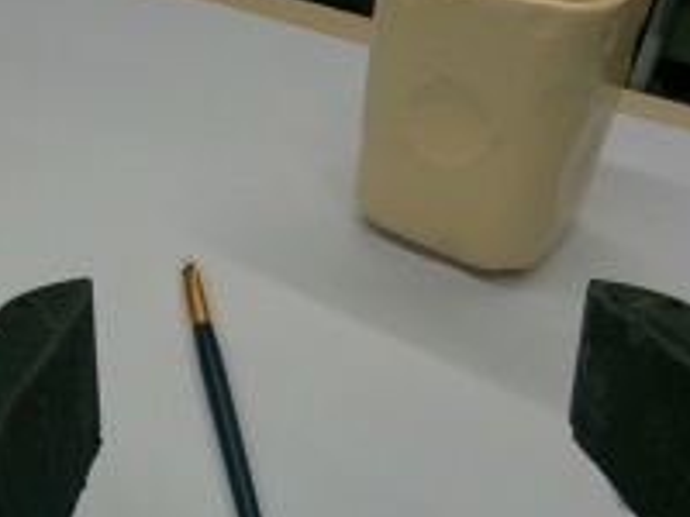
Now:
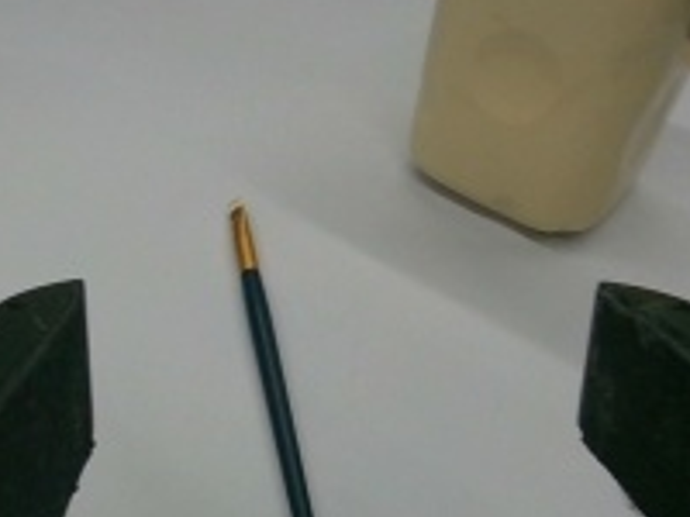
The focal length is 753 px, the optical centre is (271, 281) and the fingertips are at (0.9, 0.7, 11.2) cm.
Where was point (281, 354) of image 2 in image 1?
[235, 406]
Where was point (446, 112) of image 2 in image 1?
[387, 160]
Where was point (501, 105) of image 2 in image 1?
[437, 150]
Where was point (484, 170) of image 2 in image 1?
[428, 215]
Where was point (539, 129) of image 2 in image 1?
[476, 170]
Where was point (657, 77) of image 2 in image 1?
[580, 115]
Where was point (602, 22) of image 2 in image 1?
[521, 65]
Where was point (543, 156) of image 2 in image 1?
[481, 197]
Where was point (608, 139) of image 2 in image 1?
[540, 176]
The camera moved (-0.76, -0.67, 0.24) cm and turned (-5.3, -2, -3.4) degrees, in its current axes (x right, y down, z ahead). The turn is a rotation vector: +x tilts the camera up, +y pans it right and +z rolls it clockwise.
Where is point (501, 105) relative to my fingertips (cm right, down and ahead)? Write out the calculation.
In image 1: (437, 150)
Lens distortion: small
Without the rotation = (437, 150) rotated by (5.3, 2, 3.4) degrees = (478, 87)
Shift in x = 478 − 501 = -23 px
Pixels from centre = 478 − 271 = 207 px
Depth = (focal length × move right − pixels from centre × move ahead) ÷ shift = (753 × (-0.76) − 207 × 0.24) ÷ (-23) = (-572.28 − 49.68) ÷ (-23) = -621.96 ÷ (-23) = 27.0 cm
Right of the camera = (x − centre x) × depth ÷ focal length = (501 − 271) × 27.0 ÷ 753 = 8.2 cm
Down from the camera = (y − centre y) × depth ÷ focal length = (105 − 281) × 27.0 ÷ 753 = -6.3 cm
Offset = (right, down, depth) − fingertips = (8.2, -6.3, 27.0) − (0.9, 0.7, 11.2) = (7.3, -7.0, 15.8) cm
Would the fingertips close on that exact spot? no
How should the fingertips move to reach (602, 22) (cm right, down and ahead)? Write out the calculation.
In image 1: (521, 65)
Lens distortion: small
Without the rotation = (521, 65) rotated by (5.3, 2, 3.4) degrees = (574, 1)
Shift in x = 574 − 602 = -28 px
Pixels from centre = 574 − 271 = 303 px
Depth = (focal length × move right − pixels from centre × move ahead) ÷ shift = (753 × (-0.76) − 303 × 0.24) ÷ (-28) = (-572.28 − 72.72) ÷ (-28) = -645 ÷ (-28) = 23.0 cm
Right of the camera = (x − centre x) × depth ÷ focal length = (602 − 271) × 23.0 ÷ 753 = 10.1 cm
Down from the camera = (y − centre y) × depth ÷ focal length = (22 − 281) × 23.0 ÷ 753 = -7.9 cm
Offset = (right, down, depth) − fingertips = (10.1, -7.9, 23.0) − (0.9, 0.7, 11.2) = (9.2, -8.6, 11.8) cm
Would the fingertips close on that exact spot? no
